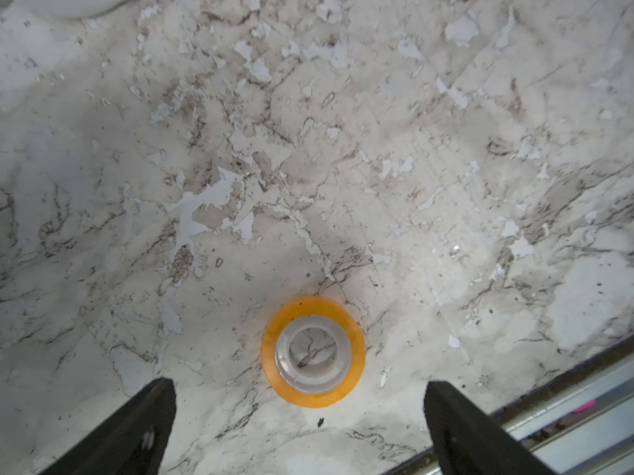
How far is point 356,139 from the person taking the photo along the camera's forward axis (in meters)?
0.138

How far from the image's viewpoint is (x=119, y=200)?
5.07 inches

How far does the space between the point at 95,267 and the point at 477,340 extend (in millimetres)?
208

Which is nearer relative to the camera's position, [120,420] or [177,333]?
[120,420]

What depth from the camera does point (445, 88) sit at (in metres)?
0.140

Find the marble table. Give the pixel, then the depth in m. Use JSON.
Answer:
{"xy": [325, 164], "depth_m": 0.138}

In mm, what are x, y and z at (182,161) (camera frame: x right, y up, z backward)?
(-68, 36, -130)

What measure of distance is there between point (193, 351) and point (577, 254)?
0.213m

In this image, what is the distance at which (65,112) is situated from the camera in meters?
0.123

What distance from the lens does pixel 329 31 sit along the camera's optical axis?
133 mm

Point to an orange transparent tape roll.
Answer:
[268,357]

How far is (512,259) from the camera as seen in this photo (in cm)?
15.1

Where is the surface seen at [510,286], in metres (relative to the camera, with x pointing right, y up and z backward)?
(0.104, -0.025, -0.152)

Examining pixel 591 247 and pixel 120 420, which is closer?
pixel 120 420

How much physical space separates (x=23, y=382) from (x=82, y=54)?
0.162 m

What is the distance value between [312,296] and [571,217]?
0.143m

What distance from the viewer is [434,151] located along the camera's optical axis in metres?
0.142

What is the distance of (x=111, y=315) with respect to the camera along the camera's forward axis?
0.133 m
